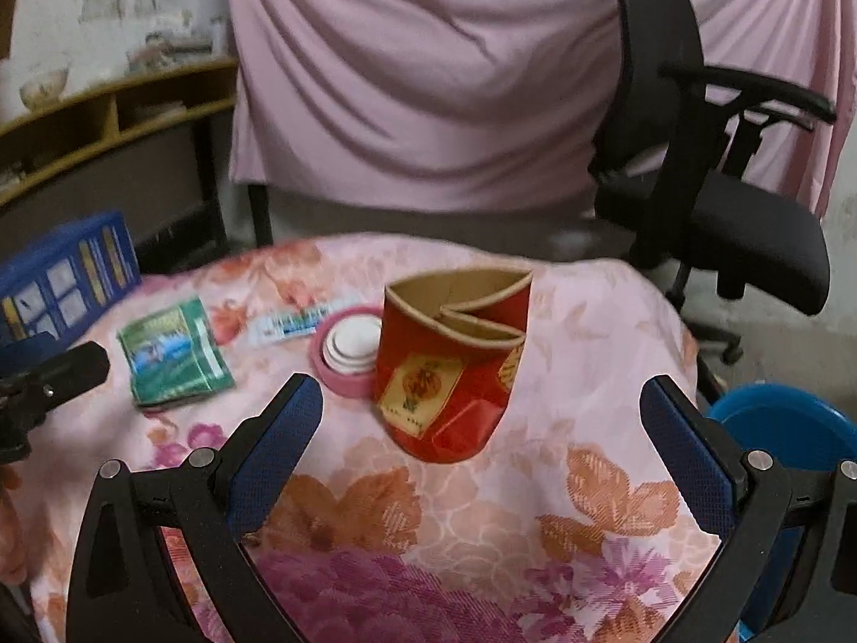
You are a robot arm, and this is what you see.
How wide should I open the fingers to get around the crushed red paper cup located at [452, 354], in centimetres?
about 6.4 centimeters
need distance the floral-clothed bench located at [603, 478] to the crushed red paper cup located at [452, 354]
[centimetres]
about 8.8 centimeters
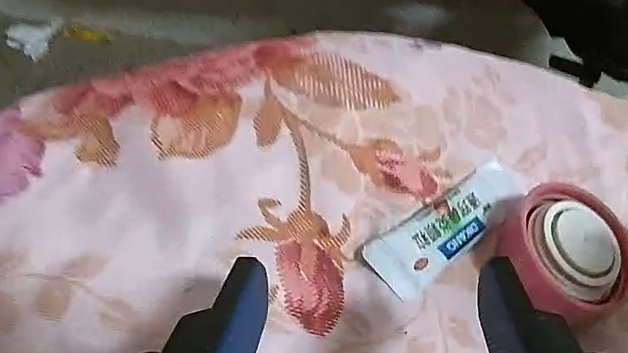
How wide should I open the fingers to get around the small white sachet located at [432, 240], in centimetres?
about 2.2 centimeters
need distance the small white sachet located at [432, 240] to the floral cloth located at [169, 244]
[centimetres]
about 8.7 centimeters
